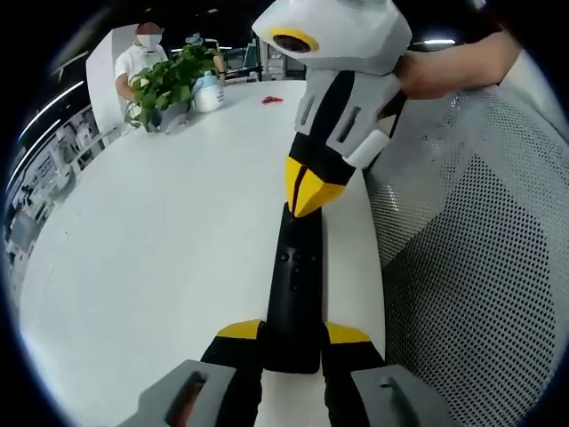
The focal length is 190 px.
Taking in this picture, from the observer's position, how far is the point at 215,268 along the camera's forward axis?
0.521ft

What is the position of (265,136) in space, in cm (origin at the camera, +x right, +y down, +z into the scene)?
(-5.6, -17.9, 33.3)

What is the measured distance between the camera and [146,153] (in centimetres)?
34.5

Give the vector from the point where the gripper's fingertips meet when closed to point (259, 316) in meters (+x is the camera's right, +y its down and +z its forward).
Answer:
(-0.024, 0.017, 0.008)

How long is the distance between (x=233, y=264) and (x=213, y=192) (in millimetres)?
113

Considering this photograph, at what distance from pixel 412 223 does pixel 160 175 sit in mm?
380

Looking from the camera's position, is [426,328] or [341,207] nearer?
[426,328]

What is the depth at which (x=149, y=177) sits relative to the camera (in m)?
0.27

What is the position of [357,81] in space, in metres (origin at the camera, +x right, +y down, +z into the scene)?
(0.041, -0.095, 0.088)

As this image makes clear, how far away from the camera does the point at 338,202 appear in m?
0.21

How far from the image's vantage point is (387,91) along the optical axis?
0.08m

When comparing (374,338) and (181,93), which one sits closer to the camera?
(374,338)

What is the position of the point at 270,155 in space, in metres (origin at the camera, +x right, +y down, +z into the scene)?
(-0.037, -0.116, 0.281)

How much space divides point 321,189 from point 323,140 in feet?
0.13

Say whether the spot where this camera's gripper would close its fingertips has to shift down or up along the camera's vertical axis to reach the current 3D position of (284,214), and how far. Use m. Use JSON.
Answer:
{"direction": "up", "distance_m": 0.064}

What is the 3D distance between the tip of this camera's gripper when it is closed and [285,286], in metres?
0.02

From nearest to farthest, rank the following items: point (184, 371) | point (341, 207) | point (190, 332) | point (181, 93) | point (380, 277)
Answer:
point (184, 371) → point (190, 332) → point (380, 277) → point (341, 207) → point (181, 93)

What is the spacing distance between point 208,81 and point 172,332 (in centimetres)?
67.2

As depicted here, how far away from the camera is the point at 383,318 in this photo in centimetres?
12.8

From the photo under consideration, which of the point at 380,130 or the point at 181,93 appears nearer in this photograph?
the point at 380,130

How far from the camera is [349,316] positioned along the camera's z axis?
0.13 m

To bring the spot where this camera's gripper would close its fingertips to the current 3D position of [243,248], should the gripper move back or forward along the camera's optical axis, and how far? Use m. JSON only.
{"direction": "forward", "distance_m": 0.048}

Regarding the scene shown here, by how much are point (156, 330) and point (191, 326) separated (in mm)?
40

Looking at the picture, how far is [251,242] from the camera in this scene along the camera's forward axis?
17.7 centimetres

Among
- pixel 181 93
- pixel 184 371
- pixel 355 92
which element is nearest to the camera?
pixel 184 371

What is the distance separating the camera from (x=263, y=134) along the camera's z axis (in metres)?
0.34

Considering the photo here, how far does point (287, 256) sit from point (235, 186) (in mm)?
131
